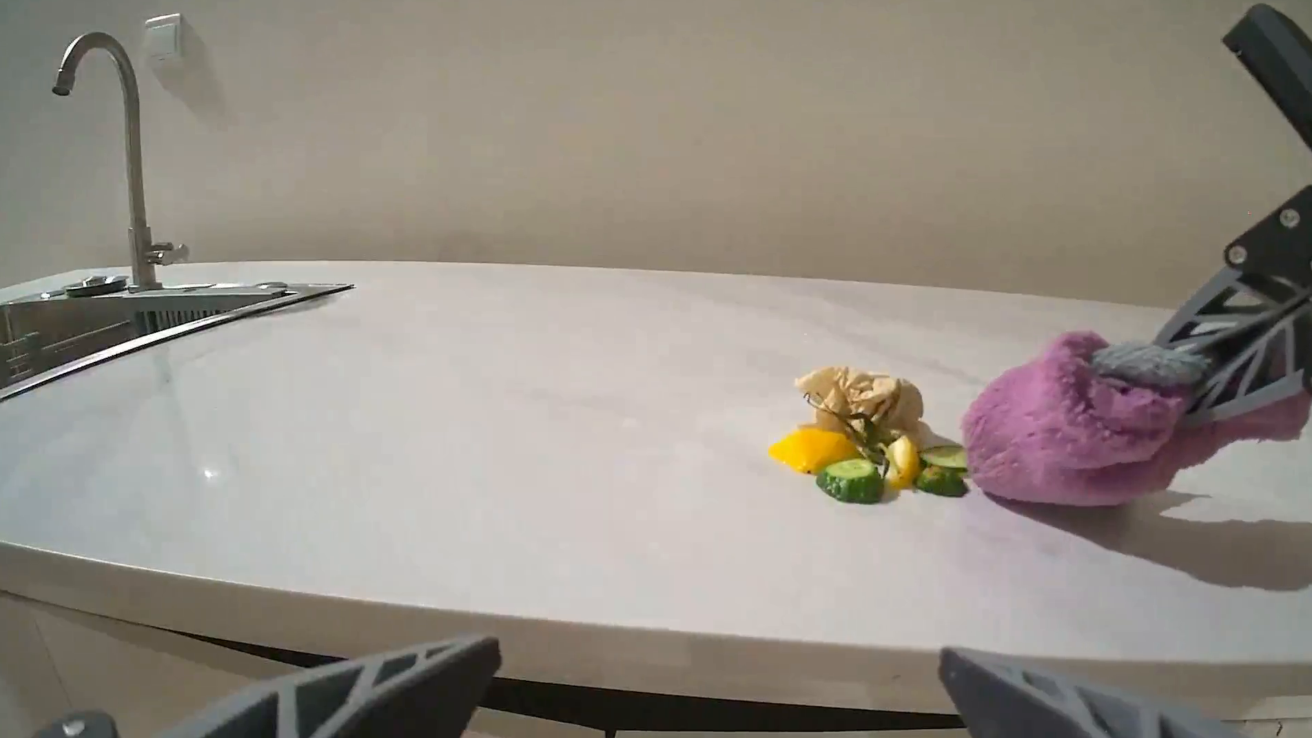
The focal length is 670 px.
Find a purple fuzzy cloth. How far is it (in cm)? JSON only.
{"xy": [1051, 434], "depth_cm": 21.9}
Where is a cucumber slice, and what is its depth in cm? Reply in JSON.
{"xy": [856, 482], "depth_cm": 25.2}
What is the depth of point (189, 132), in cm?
99.3
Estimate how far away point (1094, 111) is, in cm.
97.8
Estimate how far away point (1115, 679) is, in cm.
16.7
